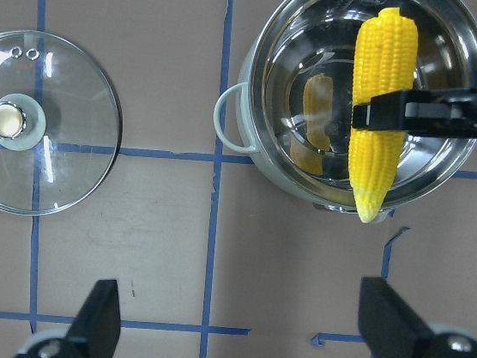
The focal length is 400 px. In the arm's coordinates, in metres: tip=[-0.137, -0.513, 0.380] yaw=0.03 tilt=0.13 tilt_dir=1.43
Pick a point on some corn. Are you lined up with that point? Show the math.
Corn: pixel (386, 49)
Spot straight below the gripper: (218, 199)
Offset right in the picture ~ 0.134 m
Offset up in the picture ~ 0.140 m
Picture right, in the arm's axes = (cos(yaw), sin(yaw)) = (cos(0.03), sin(0.03)) = (1.000, 0.030)
Picture up, in the arm's axes = (-sin(yaw), cos(yaw)) = (-0.030, 1.000)
Move = offset right * picture right + offset up * picture up = 0.134 * (1.000, 0.030) + 0.140 * (-0.030, 1.000) = (0.130, 0.144) m
New position = tip + move = (-0.137, -0.513) + (0.130, 0.144) = (-0.007, -0.369) m
Length of the move = sqrt(0.130**2 + 0.144**2) = 0.194 m
Lined up (within 0.02 m)? 0.194 >= 0.02, so no
